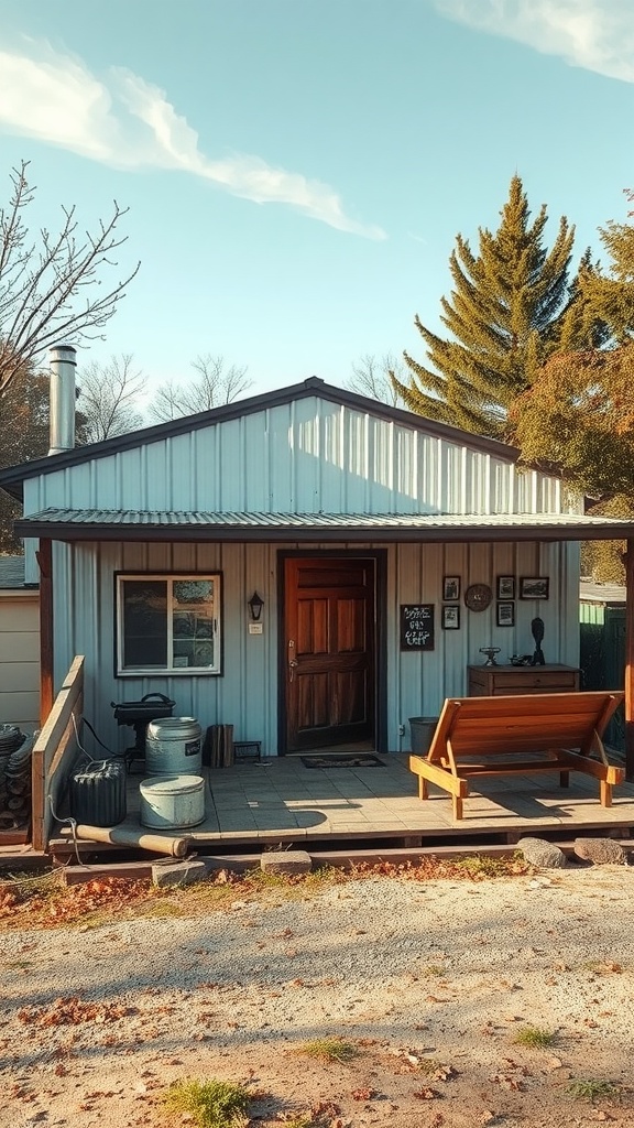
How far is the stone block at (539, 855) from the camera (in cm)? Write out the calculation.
Edge pixels: (517, 849), (566, 860)
Physical size ≈ 35.1 cm
Size in the image = √((566 - 517)² + (860 - 849)²) = 50 px
Focal length ≈ 800 px
Depth = focal length · physical size / size in the image = 800 · 35.1 / 50 = 561.6 cm
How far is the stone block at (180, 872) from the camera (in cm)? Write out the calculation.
Edge pixels: (151, 877), (208, 870)
Physical size ≈ 37.7 cm
Size in the image = √((208 - 151)² + (877 - 870)²) = 57 px
Depth = focal length · physical size / size in the image = 800 · 37.7 / 57 = 529.1 cm
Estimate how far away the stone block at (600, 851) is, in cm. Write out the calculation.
Edge pixels: (573, 851), (626, 852)
Physical size ≈ 37.5 cm
Size in the image = √((626 - 573)² + (852 - 851)²) = 53 px
Depth = focal length · physical size / size in the image = 800 · 37.5 / 53 = 566.0 cm
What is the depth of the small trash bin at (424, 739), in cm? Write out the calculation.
Edge pixels: (423, 716), (423, 756)
Physical size ≈ 40.0 cm
Size in the image = 756 - 716 = 40 px
Depth = focal length · physical size / size in the image = 800 · 40.0 / 40 = 800.0 cm
